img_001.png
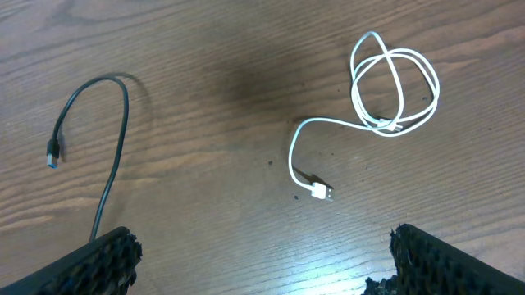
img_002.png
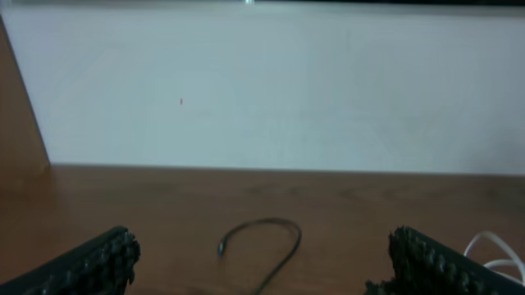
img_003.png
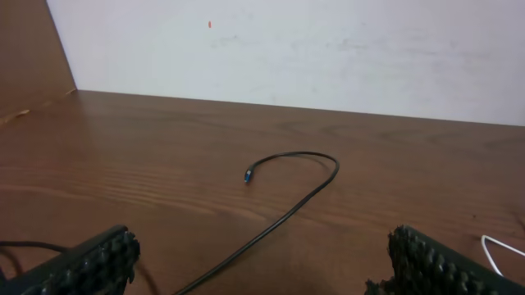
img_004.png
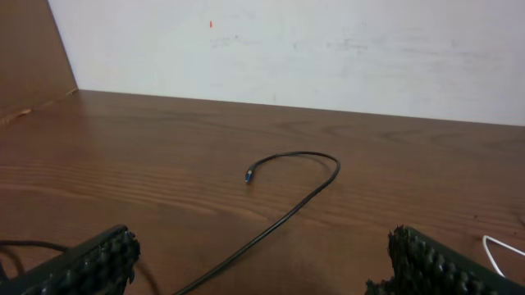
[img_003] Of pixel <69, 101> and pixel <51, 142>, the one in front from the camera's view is pixel <51, 142>.
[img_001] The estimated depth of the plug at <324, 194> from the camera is 27 cm.
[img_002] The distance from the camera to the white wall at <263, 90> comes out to 59 cm.
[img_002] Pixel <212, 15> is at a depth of 54 cm.
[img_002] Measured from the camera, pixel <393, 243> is 10 cm away.
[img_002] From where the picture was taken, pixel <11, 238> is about 43 cm away.
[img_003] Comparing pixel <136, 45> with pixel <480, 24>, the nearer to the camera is pixel <480, 24>.
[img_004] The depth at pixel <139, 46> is 59 cm.
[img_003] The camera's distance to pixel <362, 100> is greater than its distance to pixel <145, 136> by 12 cm.
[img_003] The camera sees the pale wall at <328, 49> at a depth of 54 cm.
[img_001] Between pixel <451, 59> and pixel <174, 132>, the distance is 32 cm.
